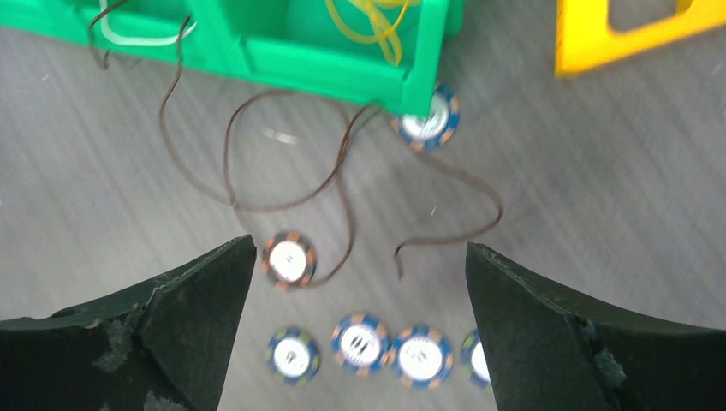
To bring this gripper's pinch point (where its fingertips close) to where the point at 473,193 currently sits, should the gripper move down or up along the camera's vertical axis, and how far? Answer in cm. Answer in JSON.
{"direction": "up", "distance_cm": 2.5}

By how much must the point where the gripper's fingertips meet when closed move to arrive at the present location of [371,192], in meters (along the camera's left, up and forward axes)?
(-0.007, 0.026, 0.087)

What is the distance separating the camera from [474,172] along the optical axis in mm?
219

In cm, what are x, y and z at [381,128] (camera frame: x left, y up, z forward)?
(-1.0, 4.9, 23.1)

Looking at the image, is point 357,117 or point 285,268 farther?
point 285,268

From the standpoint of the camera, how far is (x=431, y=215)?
22.8 cm

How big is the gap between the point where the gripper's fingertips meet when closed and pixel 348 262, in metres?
0.10

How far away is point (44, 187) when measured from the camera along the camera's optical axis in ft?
1.03

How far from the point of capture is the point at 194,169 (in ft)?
0.89

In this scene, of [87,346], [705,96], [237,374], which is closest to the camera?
[87,346]

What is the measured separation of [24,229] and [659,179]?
480 millimetres

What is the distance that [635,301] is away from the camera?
202mm

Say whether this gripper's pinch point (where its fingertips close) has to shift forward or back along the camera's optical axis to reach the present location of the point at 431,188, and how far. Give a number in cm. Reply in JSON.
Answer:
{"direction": "forward", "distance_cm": 7.7}

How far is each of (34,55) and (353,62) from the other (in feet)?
0.97

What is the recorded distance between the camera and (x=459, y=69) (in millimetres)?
216

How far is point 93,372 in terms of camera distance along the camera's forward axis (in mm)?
63

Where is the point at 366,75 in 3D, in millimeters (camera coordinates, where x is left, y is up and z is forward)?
(-1, 67, 188)

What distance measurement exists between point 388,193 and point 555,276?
109 millimetres

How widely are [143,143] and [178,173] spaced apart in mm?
39

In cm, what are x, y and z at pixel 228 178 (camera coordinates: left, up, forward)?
(9.8, 2.0, 26.5)

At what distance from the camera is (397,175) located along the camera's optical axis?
231mm

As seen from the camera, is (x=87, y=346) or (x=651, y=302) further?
(x=651, y=302)

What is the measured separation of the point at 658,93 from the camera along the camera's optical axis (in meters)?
0.19

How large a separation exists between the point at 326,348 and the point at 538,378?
0.19m

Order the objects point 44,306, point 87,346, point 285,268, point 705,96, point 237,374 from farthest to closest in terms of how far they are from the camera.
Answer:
point 44,306 > point 237,374 > point 285,268 > point 705,96 > point 87,346

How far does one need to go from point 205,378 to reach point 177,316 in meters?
0.03

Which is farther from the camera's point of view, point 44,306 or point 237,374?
point 44,306
